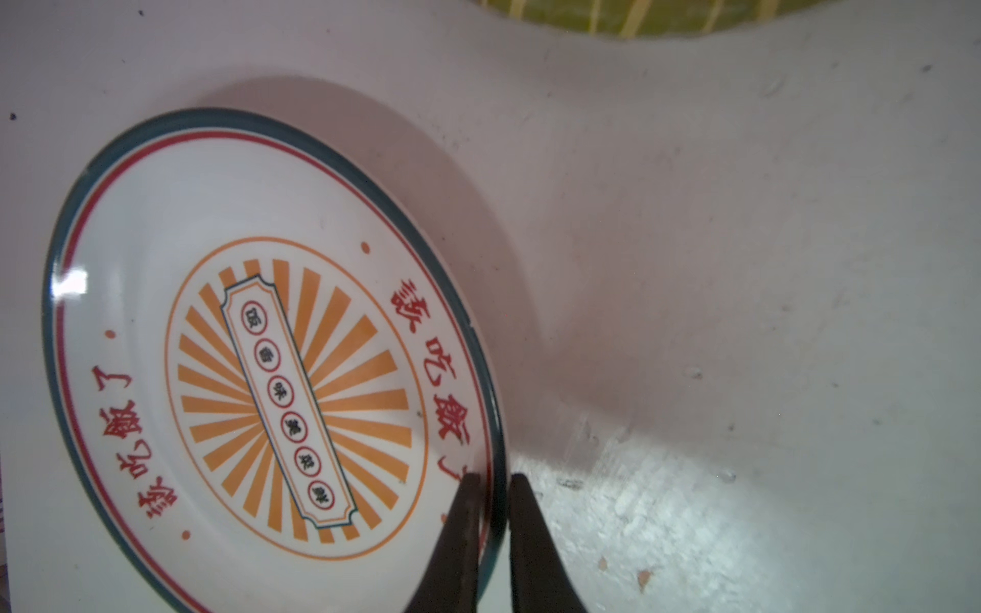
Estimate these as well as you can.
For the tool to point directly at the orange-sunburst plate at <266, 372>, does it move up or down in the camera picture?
up

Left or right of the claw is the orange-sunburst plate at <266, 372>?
left

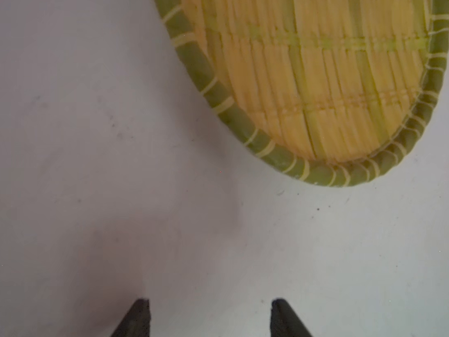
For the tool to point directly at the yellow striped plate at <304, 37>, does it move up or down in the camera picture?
up

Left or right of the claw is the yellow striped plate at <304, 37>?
right

